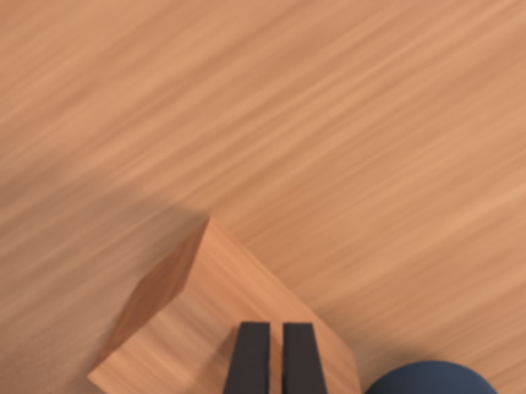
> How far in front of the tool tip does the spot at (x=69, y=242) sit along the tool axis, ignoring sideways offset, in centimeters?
5.8 centimeters.
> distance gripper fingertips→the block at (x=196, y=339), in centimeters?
2.2 centimeters.
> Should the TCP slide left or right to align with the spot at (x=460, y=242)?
Right.
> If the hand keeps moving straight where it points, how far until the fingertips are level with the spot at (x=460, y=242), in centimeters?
5.7 centimeters.
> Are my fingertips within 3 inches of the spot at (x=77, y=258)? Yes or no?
No.
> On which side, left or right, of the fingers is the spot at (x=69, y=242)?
Left.
